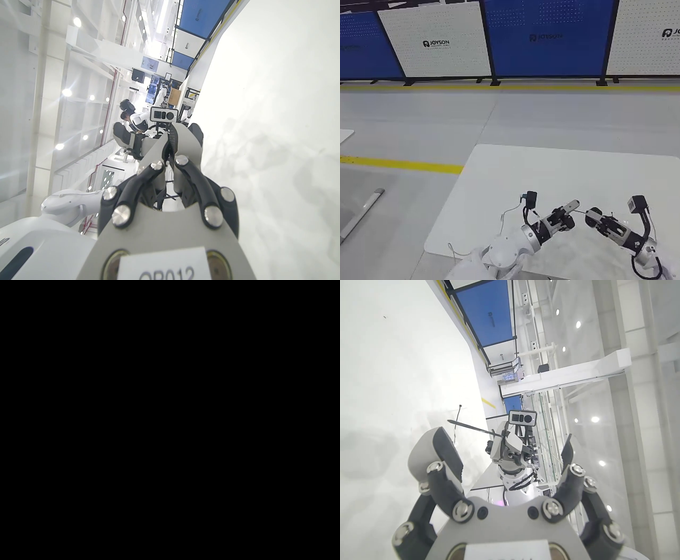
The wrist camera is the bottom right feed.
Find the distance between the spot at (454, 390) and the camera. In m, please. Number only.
0.349

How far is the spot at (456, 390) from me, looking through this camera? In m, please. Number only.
0.361

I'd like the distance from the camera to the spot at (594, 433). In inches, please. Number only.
146.7

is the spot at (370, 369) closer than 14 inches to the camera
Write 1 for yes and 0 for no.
1

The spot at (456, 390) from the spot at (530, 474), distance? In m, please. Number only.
0.320

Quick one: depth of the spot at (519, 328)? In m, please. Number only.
4.563

